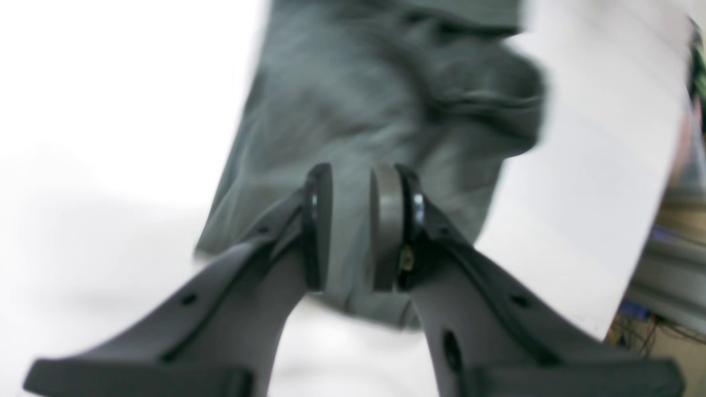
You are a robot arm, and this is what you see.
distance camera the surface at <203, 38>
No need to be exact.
21 cm
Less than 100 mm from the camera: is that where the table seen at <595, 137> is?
no
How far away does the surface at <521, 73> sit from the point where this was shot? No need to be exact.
22 cm
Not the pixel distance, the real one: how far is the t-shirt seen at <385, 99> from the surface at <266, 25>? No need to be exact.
10 cm
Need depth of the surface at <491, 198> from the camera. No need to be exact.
22 cm
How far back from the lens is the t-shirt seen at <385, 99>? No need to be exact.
22 cm
